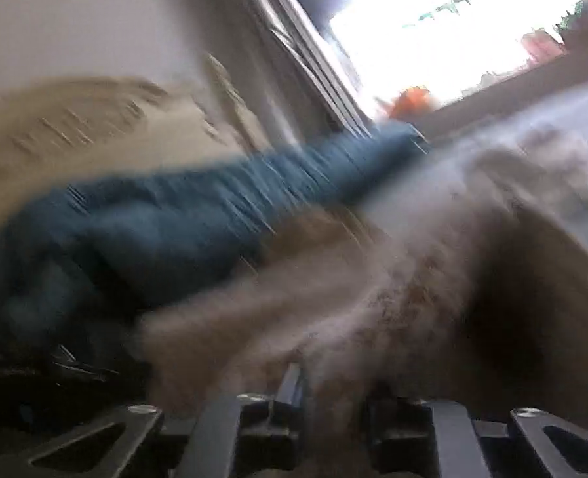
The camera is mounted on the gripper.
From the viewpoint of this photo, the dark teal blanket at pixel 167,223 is 103 cm away.
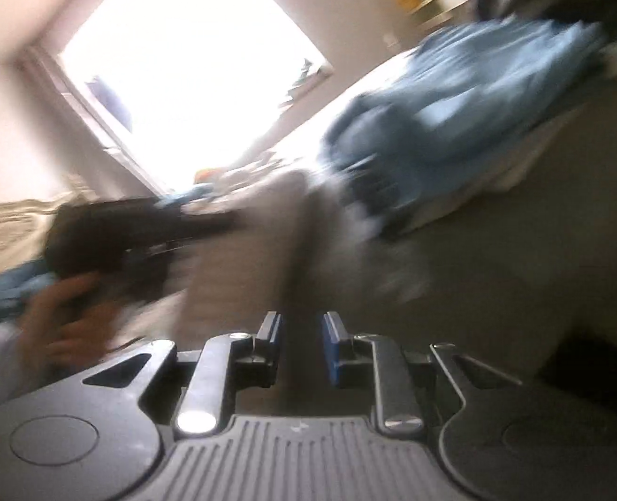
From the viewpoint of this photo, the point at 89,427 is 5 cm away.
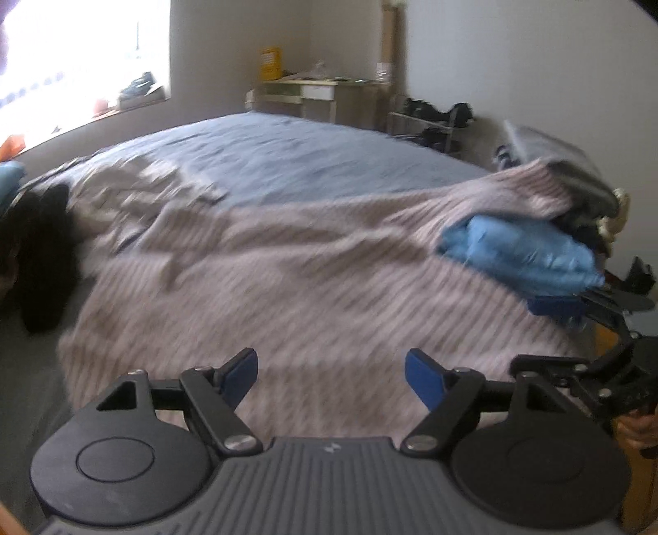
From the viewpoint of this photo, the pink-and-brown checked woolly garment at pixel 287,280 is 35 cm away.
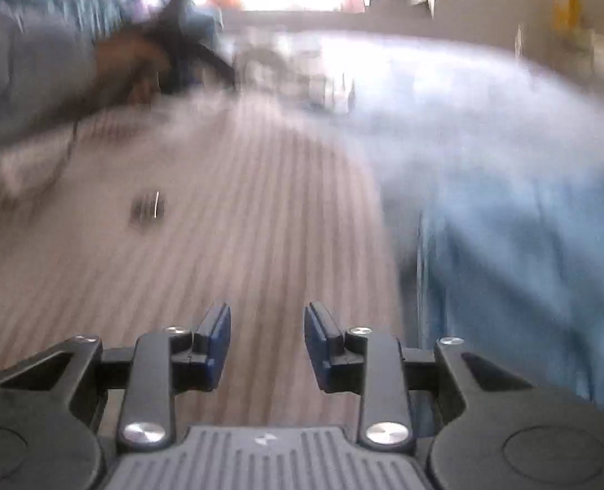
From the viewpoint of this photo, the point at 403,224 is 34 cm away.
